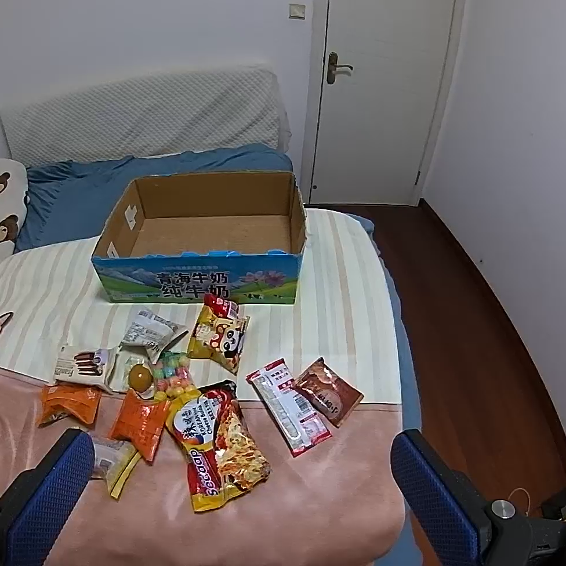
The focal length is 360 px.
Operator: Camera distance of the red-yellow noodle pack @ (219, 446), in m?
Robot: 0.436 m from the camera.
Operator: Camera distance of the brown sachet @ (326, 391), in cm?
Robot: The depth is 49.4 cm.
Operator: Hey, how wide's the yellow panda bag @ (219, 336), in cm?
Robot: Maybe 7.7 cm.
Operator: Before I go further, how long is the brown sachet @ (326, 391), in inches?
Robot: My estimate is 3.5 in.
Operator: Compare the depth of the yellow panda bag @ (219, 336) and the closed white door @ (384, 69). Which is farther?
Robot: The closed white door is the farther one.
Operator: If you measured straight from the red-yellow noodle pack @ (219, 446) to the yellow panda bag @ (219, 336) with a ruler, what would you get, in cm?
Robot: I get 16.5 cm.
